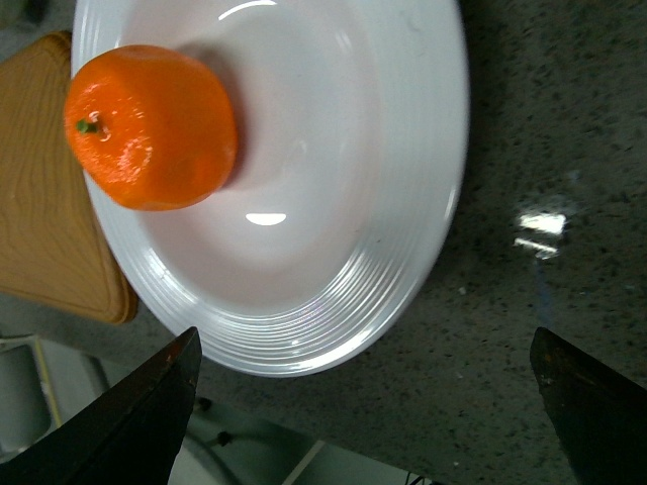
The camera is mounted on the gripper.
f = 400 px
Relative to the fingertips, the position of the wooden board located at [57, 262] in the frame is higher.
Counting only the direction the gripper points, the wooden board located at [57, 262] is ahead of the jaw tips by 8.2 inches.
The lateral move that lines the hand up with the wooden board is 9.2 inches to the left.
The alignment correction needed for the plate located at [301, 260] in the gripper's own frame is 0.7 inches to the left and 1.1 inches down.
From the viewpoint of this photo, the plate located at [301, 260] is 7.3 inches away.
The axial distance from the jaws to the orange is 3.3 inches.
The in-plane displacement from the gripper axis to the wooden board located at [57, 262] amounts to 9.2 inches to the left and 4.3 inches down.
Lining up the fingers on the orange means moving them 3.0 inches to the left and 1.4 inches up.
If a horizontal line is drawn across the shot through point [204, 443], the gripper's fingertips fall above it.
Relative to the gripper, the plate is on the left.
